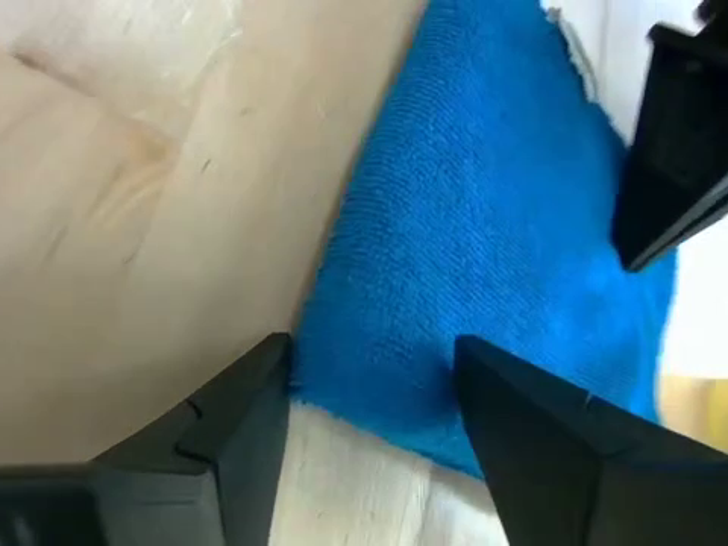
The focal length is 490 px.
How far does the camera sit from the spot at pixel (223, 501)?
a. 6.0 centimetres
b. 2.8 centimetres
a
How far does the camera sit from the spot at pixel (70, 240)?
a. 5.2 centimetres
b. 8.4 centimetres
b
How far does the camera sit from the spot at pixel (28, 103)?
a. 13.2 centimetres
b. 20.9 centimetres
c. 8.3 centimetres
c
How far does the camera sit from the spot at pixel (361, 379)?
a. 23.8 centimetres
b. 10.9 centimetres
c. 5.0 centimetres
b
